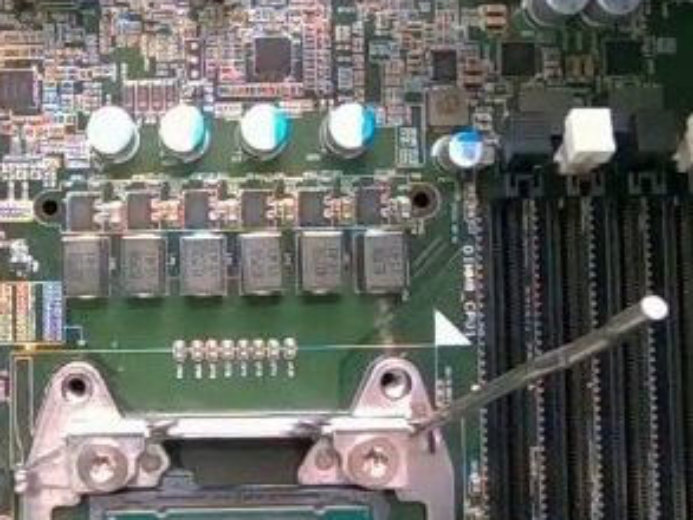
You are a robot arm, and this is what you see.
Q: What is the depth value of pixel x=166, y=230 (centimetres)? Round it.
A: Its depth is about 16 cm.
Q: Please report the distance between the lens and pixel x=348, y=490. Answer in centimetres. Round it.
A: 16 cm.
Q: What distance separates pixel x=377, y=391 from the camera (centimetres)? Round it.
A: I'd estimate 17 cm.
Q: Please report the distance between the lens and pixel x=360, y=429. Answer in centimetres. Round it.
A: That's 17 cm.
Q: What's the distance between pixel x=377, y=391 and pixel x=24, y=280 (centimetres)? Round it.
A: About 7 cm apart.
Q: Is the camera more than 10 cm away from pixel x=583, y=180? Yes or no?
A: Yes
